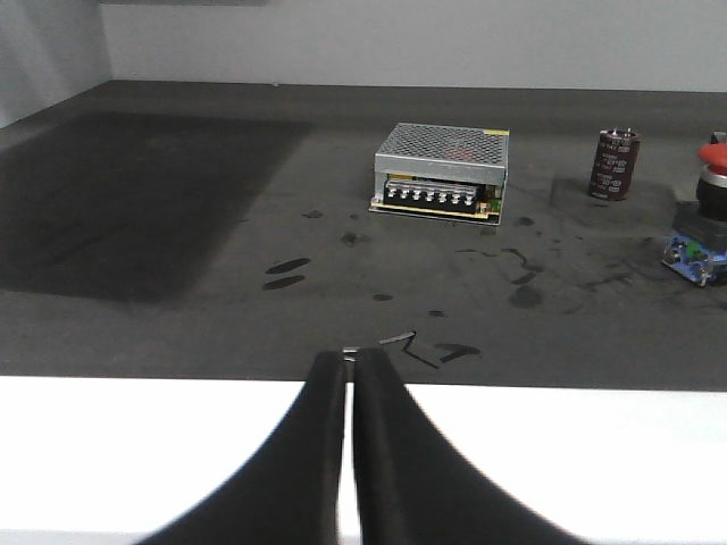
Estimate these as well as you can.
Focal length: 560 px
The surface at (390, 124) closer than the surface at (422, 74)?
Yes
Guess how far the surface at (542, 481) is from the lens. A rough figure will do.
18 cm
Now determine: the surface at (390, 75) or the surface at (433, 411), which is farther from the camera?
The surface at (390, 75)
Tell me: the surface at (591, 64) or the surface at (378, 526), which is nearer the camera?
The surface at (378, 526)
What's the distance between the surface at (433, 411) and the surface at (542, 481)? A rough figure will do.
4 cm
